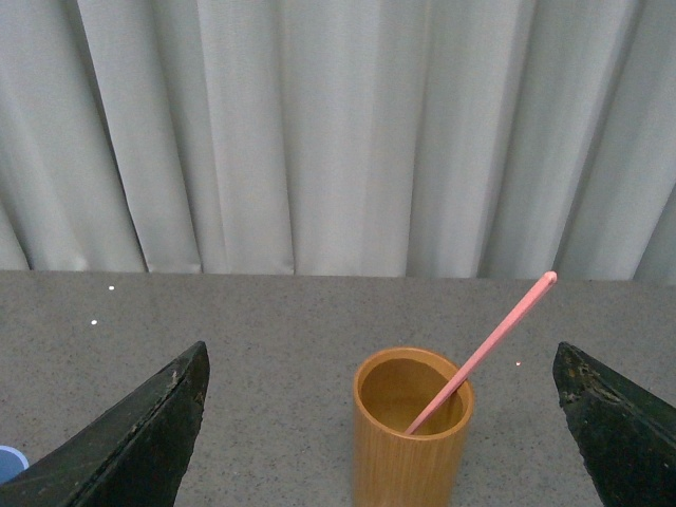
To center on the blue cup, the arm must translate left.
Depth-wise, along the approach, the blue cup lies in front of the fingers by 10.5 centimetres.
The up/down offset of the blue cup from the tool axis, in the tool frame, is 19.7 centimetres down.
